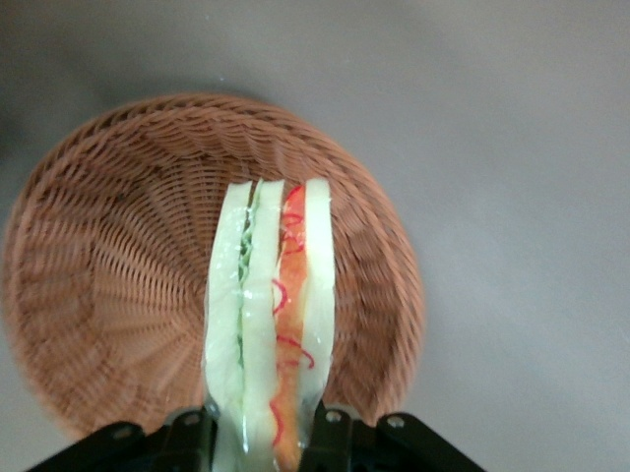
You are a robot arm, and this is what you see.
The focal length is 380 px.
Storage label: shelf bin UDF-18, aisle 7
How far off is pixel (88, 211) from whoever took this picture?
Around 276 mm.

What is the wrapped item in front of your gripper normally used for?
Eating as a meal or snack.

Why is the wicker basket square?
It isn't square; it's round.

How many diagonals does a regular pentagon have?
A regular pentagon has five diagonals.

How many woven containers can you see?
There is one woven container.

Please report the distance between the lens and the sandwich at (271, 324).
Around 120 mm.

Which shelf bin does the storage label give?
UDF-18

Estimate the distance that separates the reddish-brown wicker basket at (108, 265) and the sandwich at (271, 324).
Around 227 mm.

